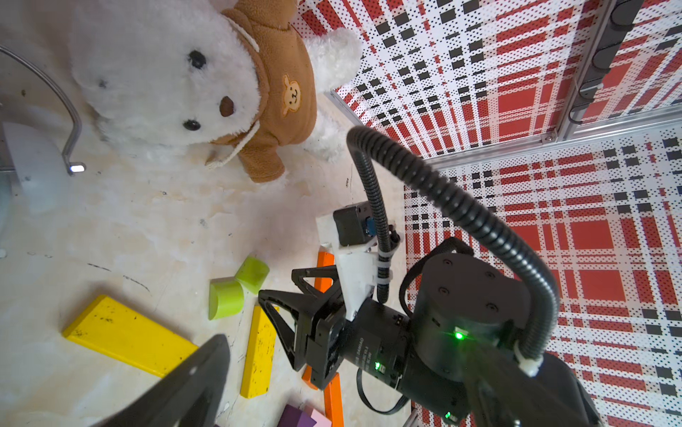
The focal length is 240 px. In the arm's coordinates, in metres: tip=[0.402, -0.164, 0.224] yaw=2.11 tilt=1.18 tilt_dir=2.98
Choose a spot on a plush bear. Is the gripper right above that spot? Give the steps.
Plush bear: at (185, 74)
Going straight down, the gripper lands at: (144, 321)
Error right in the picture ≈ -0.037 m, ignoring height (the point only appears right of the landing spot because of the viewpoint)
Error up in the picture ≈ 0.158 m
Picture right, in the arm's axes = (cos(yaw), sin(yaw)) = (cos(2.11), sin(2.11)) = (-0.513, 0.858)
Picture up, in the arm's axes = (-sin(yaw), cos(yaw)) = (-0.858, -0.513)
Move = error right × picture right + error up × picture up = -0.037 × (-0.513, 0.858) + 0.158 × (-0.858, -0.513) = (-0.117, -0.113) m
Target = tip + move = (0.402, -0.164) + (-0.117, -0.113) = (0.285, -0.277) m
Distance to move = √((-0.117)² + (-0.113)²) = 0.163 m
Lined up (within 0.02 m)? 0.163 ≥ 0.02, so no
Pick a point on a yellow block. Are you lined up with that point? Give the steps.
Yellow block: at (114, 331)
Going straight down, the gripper lands at: (144, 321)
Error right in the picture ≈ -0.017 m
Error up in the picture ≈ -0.005 m
Picture right, in the arm's axes = (cos(yaw), sin(yaw)) = (cos(2.11), sin(2.11)) = (-0.513, 0.858)
Picture up, in the arm's axes = (-sin(yaw), cos(yaw)) = (-0.858, -0.513)
Move = error right × picture right + error up × picture up = -0.017 × (-0.513, 0.858) + (-0.005) × (-0.858, -0.513) = (0.013, -0.012) m
Target = tip + move = (0.402, -0.164) + (0.013, -0.012) = (0.415, -0.176) m
Distance to move = √(0.013² + (-0.012)²) = 0.018 m
Lined up (within 0.02 m)? 0.018 < 0.02, so yes
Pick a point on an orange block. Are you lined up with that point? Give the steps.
Orange block: at (335, 414)
Going straight down, the gripper lands at: (144, 321)
Error right in the picture ≈ 0.288 m
Error up in the picture ≈ -0.150 m
Picture right, in the arm's axes = (cos(yaw), sin(yaw)) = (cos(2.11), sin(2.11)) = (-0.513, 0.858)
Picture up, in the arm's axes = (-sin(yaw), cos(yaw)) = (-0.858, -0.513)
Move = error right × picture right + error up × picture up = 0.288 × (-0.513, 0.858) + (-0.150) × (-0.858, -0.513) = (-0.019, 0.324) m
Target = tip + move = (0.402, -0.164) + (-0.019, 0.324) = (0.383, 0.160) m
Distance to move = √((-0.019)² + 0.324²) = 0.325 m
Lined up (within 0.02 m)? 0.325 ≥ 0.02, so no
